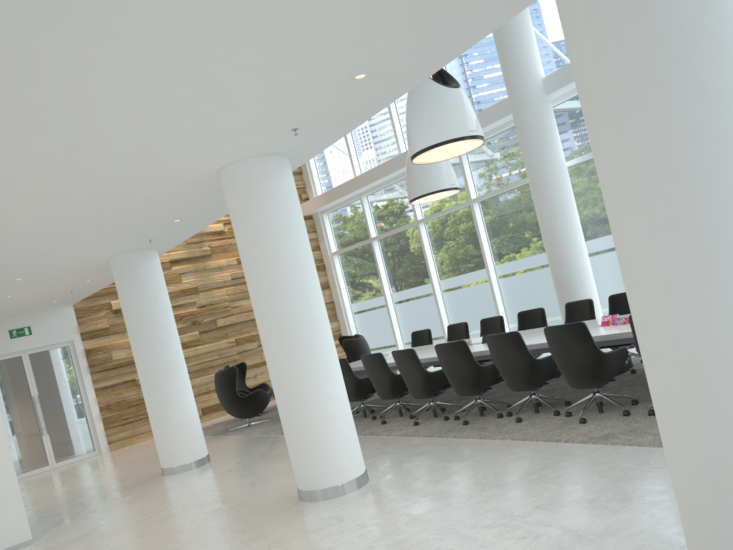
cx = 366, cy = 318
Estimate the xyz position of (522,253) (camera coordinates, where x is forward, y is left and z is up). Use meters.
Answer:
(12.22, -3.00, 1.25)

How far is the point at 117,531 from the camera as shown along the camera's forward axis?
6322 millimetres

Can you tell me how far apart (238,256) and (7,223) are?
9372 millimetres

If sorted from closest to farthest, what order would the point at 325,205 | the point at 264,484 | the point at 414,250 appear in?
the point at 264,484 → the point at 414,250 → the point at 325,205

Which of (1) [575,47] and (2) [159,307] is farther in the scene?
(2) [159,307]

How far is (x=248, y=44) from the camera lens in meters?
3.45

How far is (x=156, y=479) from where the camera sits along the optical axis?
864 centimetres

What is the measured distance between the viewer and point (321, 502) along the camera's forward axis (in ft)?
18.3

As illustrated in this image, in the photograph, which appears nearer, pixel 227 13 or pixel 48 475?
pixel 227 13

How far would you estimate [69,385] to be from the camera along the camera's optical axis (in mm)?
12846

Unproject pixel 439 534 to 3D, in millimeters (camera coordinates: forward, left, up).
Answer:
(4170, -477, -1416)

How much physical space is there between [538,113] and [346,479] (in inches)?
292

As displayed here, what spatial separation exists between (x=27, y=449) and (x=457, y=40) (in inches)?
461

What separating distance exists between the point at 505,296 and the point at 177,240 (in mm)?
6758

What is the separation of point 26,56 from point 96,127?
106 cm

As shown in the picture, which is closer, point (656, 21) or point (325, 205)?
point (656, 21)

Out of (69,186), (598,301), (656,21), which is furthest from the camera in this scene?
(598,301)

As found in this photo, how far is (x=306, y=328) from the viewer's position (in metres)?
5.63

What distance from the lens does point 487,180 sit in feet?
41.1

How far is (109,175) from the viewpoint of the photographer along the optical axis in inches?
202

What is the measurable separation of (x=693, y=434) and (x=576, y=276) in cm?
826

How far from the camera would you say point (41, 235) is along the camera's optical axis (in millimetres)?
6571

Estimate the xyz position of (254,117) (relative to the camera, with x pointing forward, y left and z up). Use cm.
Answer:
(462, 82, 146)
